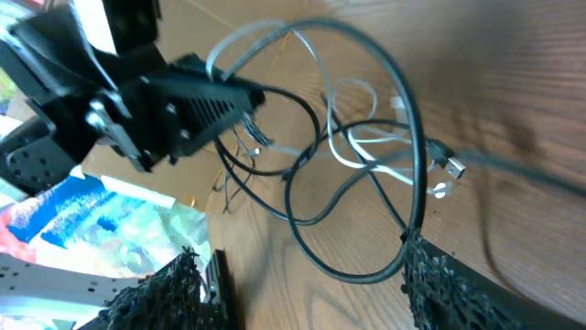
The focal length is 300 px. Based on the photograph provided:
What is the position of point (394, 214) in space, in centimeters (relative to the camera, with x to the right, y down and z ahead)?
(10.7, 5.3, 30.6)

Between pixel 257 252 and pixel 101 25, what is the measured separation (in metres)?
0.446

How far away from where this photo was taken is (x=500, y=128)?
24.7 cm

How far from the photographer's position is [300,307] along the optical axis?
0.384 meters

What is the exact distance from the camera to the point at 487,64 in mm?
281

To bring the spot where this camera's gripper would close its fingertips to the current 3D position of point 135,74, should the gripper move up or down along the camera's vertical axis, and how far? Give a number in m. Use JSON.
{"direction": "up", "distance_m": 0.101}

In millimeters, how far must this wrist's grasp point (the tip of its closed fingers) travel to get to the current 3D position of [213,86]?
144

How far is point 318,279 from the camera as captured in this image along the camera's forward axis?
0.375 meters

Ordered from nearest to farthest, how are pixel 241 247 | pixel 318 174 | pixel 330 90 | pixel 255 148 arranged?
pixel 318 174 → pixel 330 90 → pixel 241 247 → pixel 255 148

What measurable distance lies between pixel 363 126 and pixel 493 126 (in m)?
0.179

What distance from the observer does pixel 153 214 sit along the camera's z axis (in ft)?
3.303

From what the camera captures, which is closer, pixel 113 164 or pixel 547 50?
pixel 547 50

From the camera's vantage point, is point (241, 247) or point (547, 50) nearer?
point (547, 50)

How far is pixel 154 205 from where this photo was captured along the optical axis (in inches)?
39.35

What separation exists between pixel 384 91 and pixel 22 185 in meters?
0.418

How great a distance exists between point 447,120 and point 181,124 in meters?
0.250

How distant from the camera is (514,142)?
0.233 m

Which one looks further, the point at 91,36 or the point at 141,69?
the point at 141,69

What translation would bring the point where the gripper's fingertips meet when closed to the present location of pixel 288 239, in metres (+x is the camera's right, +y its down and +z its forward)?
(-0.002, 0.087, 0.379)

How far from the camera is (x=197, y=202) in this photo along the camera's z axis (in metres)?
1.041

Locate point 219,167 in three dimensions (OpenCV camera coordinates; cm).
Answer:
(-24.5, 1.3, 102.7)

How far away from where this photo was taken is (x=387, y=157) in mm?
350

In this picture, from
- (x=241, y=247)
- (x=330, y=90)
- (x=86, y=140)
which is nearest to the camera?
(x=86, y=140)

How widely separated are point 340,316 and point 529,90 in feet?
0.908

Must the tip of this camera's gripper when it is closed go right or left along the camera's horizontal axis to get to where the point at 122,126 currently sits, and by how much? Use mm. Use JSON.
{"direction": "left", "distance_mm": 116}

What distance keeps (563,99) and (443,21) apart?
0.190m

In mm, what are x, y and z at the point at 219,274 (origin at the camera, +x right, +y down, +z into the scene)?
(-148, 231, 616)
